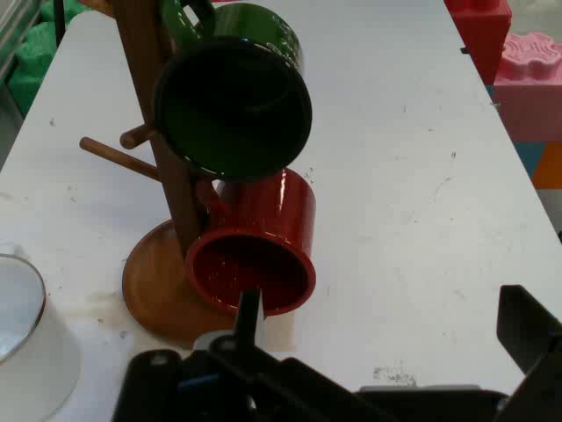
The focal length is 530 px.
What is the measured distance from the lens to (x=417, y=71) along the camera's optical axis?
28.37 inches

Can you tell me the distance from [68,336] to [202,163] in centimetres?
21.6

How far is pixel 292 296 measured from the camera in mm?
420

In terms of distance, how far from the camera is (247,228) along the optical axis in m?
0.371

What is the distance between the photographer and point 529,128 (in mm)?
1179

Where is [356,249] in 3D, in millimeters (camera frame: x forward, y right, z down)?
(520, 74, 38)

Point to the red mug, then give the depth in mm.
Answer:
(255, 258), 465 mm

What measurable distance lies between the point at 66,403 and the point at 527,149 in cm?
112.3

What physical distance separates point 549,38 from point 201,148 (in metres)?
1.059

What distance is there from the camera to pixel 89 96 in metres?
0.711

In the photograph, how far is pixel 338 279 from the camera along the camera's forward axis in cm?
49.7

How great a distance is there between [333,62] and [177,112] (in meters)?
0.468

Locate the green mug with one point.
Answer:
(233, 105)

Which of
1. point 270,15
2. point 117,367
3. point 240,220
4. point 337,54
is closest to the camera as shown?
point 270,15

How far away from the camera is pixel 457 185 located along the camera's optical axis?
573 mm

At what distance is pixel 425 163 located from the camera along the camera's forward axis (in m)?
0.599

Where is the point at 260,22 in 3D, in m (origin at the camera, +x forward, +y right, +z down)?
(0.293, -0.012, -0.103)

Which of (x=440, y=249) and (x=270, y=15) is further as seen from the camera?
(x=440, y=249)

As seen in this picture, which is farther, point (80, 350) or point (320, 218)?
point (320, 218)
